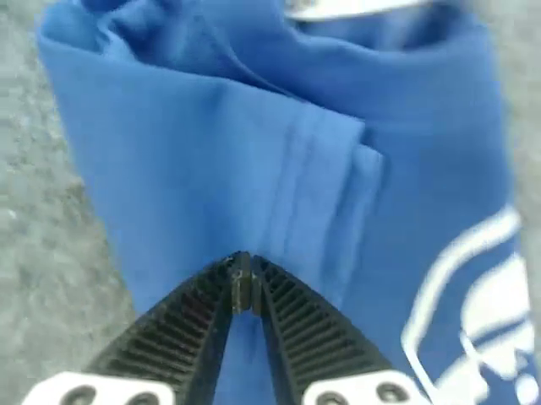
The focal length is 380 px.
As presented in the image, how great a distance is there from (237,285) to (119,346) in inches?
1.56

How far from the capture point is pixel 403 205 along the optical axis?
12.5cm

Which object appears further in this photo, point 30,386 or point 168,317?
point 30,386

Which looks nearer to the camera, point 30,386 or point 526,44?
point 526,44

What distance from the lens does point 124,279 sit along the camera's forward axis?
0.435 feet

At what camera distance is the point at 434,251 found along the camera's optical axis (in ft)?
0.430

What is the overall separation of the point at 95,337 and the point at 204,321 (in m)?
0.068

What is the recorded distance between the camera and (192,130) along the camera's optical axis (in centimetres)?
11.3

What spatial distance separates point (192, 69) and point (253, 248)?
0.059m

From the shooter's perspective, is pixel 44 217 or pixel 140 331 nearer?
pixel 140 331

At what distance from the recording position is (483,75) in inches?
4.35

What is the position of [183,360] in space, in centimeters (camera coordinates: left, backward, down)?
(2.1, -8.4, 3.5)

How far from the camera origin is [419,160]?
0.120m

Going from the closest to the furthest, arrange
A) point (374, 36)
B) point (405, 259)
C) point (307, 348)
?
1. point (307, 348)
2. point (374, 36)
3. point (405, 259)

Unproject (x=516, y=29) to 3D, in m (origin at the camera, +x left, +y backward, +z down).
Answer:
(-0.073, -0.118, -0.054)

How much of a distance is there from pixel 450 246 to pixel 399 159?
0.122 ft

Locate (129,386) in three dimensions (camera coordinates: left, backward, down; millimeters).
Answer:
(28, -71, 34)

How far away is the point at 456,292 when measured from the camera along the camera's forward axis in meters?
0.136

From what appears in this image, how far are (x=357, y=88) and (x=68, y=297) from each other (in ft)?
0.394

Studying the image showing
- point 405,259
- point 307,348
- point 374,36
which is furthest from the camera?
point 405,259

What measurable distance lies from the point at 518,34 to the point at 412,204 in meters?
0.062

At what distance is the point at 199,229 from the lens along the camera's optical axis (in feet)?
0.406

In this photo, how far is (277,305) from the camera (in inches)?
4.08
